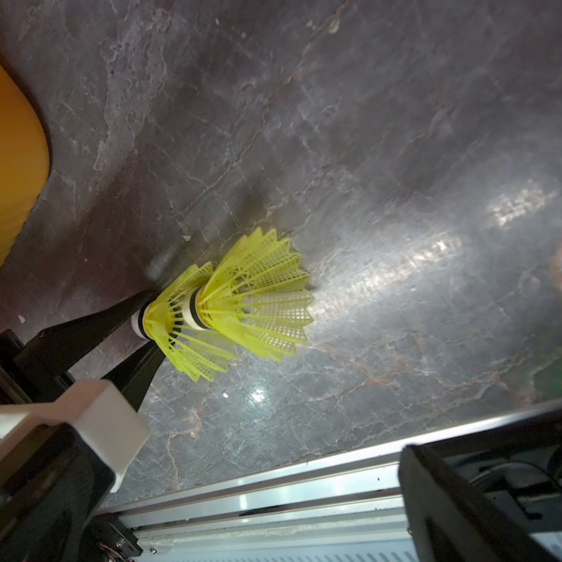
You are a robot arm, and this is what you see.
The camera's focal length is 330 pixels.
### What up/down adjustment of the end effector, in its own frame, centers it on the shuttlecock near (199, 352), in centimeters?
Down 5.7 centimeters.

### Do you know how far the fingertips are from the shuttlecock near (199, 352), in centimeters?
14.0 centimeters.

